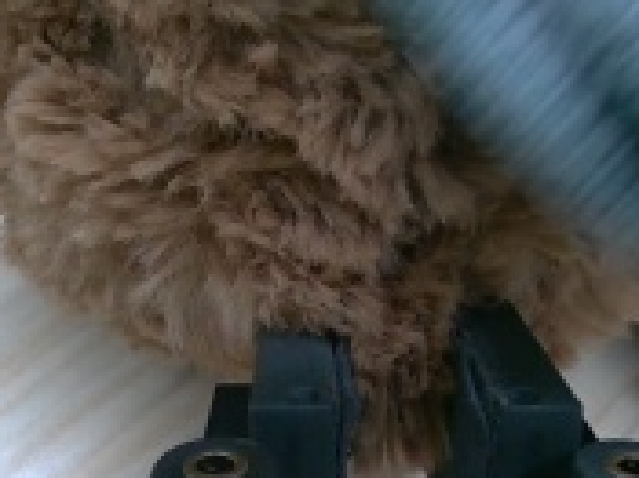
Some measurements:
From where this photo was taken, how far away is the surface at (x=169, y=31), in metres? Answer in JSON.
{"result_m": 0.085}
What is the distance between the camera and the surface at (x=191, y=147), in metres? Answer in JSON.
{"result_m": 0.090}
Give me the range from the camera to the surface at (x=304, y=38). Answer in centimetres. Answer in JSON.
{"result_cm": 8.4}
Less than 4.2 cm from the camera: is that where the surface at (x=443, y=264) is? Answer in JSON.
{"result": false}
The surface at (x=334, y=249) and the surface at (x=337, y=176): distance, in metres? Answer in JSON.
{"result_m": 0.009}
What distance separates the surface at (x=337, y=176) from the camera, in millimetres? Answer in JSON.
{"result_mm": 87}
